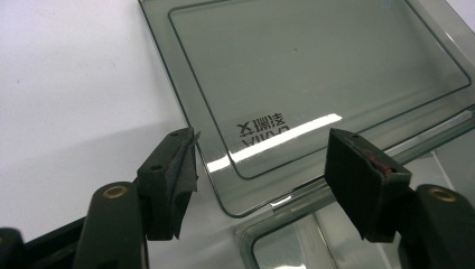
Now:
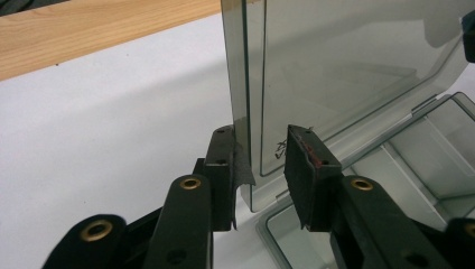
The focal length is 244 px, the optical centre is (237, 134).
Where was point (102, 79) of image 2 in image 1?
out of view
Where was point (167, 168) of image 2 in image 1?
[128, 147]
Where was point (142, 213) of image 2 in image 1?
[79, 211]
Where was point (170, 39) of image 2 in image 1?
out of view
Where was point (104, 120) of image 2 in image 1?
[39, 54]
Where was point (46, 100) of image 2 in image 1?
out of view
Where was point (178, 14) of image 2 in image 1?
out of view
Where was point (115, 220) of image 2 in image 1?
on the gripper
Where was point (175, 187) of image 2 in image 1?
on the gripper
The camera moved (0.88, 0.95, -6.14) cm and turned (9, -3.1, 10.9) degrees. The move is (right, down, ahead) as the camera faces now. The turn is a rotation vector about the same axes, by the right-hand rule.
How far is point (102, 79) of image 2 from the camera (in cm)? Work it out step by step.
In image 1: out of view, so can't triangulate
Depth by eye ≈ 20.4 cm
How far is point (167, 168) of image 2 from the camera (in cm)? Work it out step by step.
In image 1: (128, 147)
Lens distortion: small
With the camera's turn undone = (128, 147) rotated by (-9, 3.1, -10.9) degrees = (149, 205)
Parallax in y = 205 − 168 = 37 px
Pixels from centre = 205 − 134 = 71 px
Depth = (focal length × move down − pixels from centre × move ahead) / parallax = (244 × 0.95 − 71 × (-6.14)) / 37 = (231.8 − (-435.94)) / 37 = 667.74 / 37 = 18.0 cm
